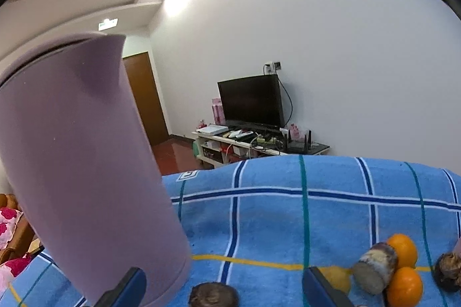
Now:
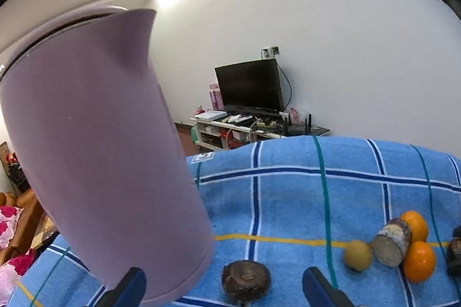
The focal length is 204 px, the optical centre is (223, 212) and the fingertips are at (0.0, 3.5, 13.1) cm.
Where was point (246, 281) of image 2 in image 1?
[211, 304]
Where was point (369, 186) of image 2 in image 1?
[355, 208]
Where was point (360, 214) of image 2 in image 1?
[344, 238]
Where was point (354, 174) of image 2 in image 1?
[339, 195]
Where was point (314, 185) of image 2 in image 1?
[295, 207]
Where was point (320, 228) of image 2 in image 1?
[299, 251]
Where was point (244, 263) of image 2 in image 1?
[213, 285]
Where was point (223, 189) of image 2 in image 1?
[204, 209]
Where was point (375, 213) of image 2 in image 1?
[360, 236]
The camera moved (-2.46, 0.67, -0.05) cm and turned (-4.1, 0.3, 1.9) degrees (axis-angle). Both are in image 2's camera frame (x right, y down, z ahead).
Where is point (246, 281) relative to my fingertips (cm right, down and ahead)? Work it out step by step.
In image 1: (211, 304)
Lens distortion: small
Without the rotation = (211, 304) rotated by (4.1, -0.3, -1.9) degrees = (213, 287)
Disparity in x = 213 - 246 = -33 px
Pixels from centre = 213 - 223 = -10 px
Depth = (focal length · move right - pixels from centre · move ahead) / disparity = (204 · (-2.46) - (-10) · (-0.05)) / (-33) = (-501.84 - 0.5) / (-33) = -502.34 / (-33) = 15.2 cm
Right of the camera ≈ 1.8 cm
Down from the camera ≈ 5.4 cm
From the fingertips = (right, down, depth) - fingertips = (1.8, 5.4, 15.2) - (0.0, 3.5, 13.1) = (1.8, 1.9, 2.1) cm
Is that point where the fingertips would close? no
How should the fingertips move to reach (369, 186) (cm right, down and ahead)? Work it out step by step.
In image 1: (355, 208)
Lens distortion: too large to triangulate
Depth ≈ 18.2 cm
Right of the camera ≈ 16.2 cm
Down from the camera ≈ -2.9 cm
From the fingertips = (right, down, depth) - fingertips = (16.2, -2.9, 18.2) - (0.0, 3.5, 13.1) = (16.2, -6.4, 5.1) cm
Is that point where the fingertips would close? no
